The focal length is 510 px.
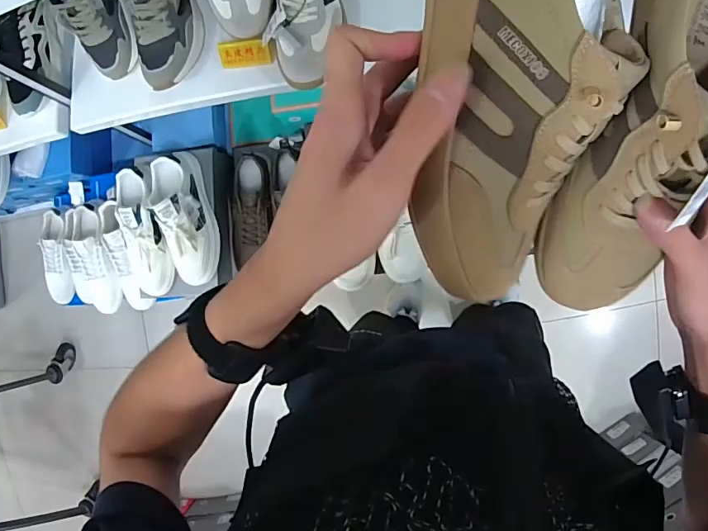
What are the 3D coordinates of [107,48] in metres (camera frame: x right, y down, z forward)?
(-0.380, -0.319, 0.655)

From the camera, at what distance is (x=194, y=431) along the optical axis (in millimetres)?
345

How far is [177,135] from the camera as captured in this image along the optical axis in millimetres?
1051

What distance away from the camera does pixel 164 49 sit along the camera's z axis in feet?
2.130

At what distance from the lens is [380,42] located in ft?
0.772

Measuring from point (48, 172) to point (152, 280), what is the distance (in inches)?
17.08

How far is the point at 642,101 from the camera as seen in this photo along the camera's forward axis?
0.218 metres

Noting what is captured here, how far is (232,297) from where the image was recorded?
0.882 feet

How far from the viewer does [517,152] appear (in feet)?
0.790

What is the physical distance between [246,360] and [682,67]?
29.2cm

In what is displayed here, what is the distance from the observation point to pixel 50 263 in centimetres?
119.5

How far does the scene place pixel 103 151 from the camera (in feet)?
4.129

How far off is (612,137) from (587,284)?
0.326 ft

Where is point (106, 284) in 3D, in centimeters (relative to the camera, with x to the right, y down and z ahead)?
(-59.1, 5.1, 111.3)

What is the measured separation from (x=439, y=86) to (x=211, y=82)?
22.56 inches

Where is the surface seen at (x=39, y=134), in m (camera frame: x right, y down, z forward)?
(-0.555, -0.218, 0.747)

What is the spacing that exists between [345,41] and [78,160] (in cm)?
110.3
